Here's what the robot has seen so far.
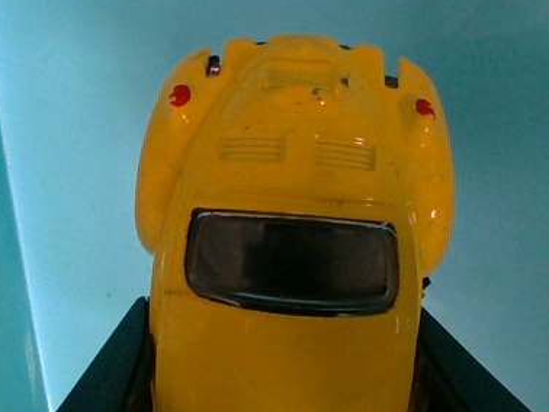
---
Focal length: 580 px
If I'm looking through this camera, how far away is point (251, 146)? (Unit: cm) 7.7
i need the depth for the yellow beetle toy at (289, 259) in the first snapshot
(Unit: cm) 7.5
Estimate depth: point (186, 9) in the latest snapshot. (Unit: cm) 16.3
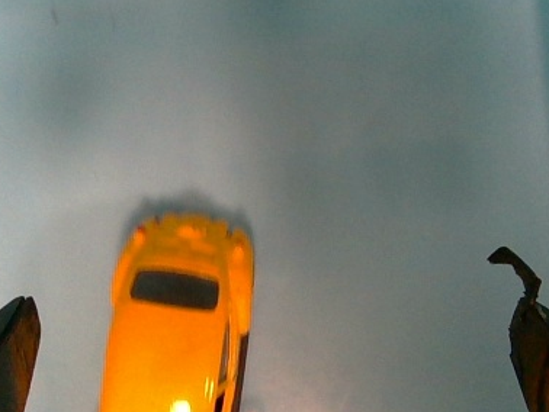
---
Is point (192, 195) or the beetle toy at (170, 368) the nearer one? beetle toy at (170, 368)
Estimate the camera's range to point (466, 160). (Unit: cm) 20.6
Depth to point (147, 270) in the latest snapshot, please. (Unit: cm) 17.7
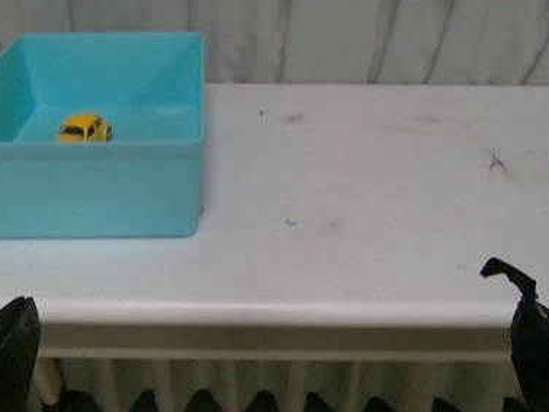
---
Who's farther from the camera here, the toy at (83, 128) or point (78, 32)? point (78, 32)
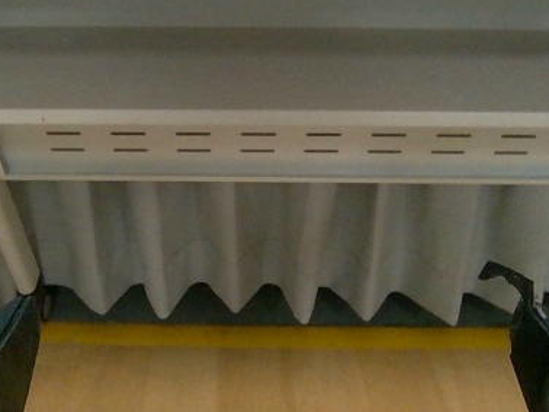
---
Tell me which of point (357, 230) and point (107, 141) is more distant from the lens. point (357, 230)
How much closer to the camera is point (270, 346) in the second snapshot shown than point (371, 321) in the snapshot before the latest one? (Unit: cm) 26.8
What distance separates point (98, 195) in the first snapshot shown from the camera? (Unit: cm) 18.0
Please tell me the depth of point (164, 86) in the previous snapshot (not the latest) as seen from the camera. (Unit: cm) 73.8
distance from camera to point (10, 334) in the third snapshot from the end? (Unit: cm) 8.5
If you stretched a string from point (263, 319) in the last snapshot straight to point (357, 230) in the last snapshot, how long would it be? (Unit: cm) 22.7
